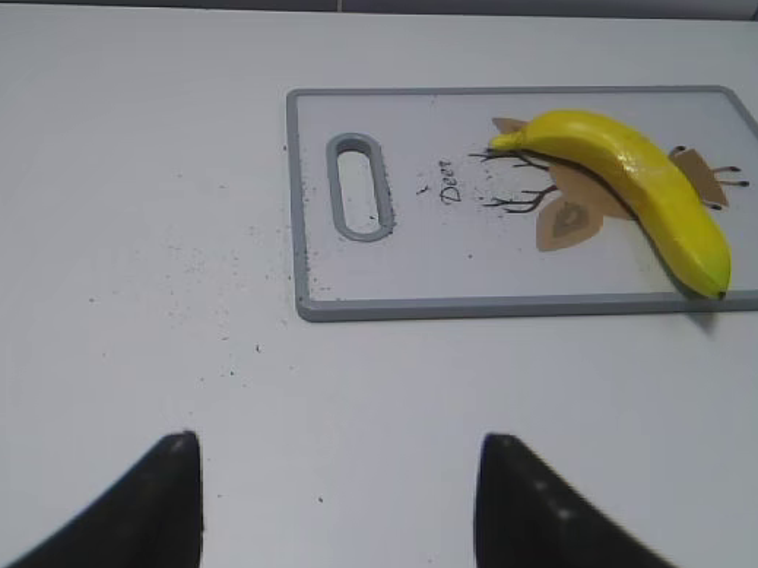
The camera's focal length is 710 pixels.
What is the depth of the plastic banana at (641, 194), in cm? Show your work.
Actual span: about 16.3 cm
Edges: (533, 118), (729, 256)
Span in the image = sqrt((729 - 533)^2 + (256 - 118)^2) = 240 px
Depth = focal length * actual span / span in the image = 710 * 16.3 / 240 = 48.2 cm
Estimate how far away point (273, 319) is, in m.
0.429
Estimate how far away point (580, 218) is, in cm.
48.6
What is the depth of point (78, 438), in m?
0.374
